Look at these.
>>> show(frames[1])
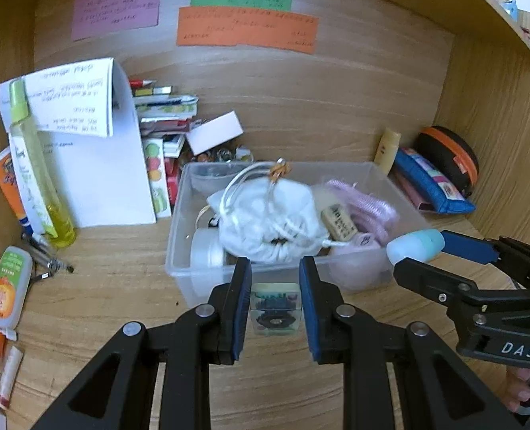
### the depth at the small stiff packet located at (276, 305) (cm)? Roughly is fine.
11 centimetres

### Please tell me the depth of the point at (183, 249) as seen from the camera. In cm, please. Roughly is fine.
20 centimetres

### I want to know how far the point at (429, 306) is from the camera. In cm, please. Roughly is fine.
23 centimetres

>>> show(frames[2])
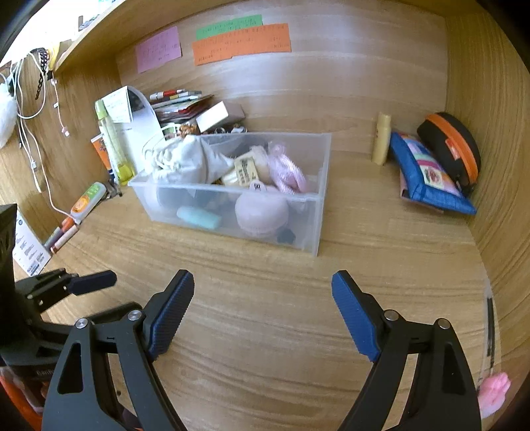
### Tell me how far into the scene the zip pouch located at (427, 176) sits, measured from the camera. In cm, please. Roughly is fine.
20 centimetres

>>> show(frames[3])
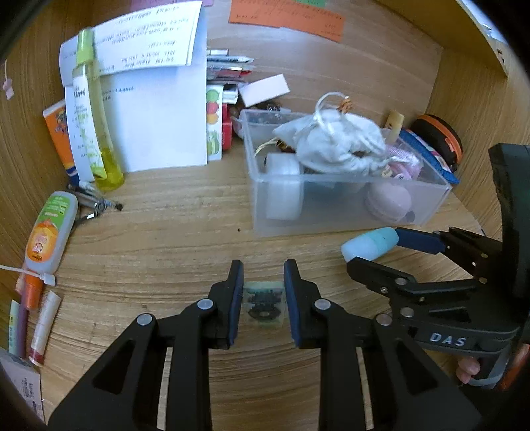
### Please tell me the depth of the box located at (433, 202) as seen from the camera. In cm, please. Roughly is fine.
20 centimetres

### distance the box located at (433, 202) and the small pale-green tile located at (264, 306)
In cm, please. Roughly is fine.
25 centimetres

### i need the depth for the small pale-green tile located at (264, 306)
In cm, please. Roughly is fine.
11 centimetres

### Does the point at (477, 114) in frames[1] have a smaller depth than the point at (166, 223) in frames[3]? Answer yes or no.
No

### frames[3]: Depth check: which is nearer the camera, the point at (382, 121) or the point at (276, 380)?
The point at (276, 380)

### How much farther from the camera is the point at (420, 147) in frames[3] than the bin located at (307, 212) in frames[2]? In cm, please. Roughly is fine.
16 centimetres

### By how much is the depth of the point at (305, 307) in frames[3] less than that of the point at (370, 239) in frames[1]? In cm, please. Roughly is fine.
16 centimetres

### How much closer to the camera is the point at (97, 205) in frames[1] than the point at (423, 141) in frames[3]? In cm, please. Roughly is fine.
7 centimetres

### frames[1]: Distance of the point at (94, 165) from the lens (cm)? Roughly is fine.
24 centimetres

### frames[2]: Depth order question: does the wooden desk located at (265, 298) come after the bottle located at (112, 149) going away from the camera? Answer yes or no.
No

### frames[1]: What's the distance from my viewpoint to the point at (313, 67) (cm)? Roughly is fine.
33 centimetres

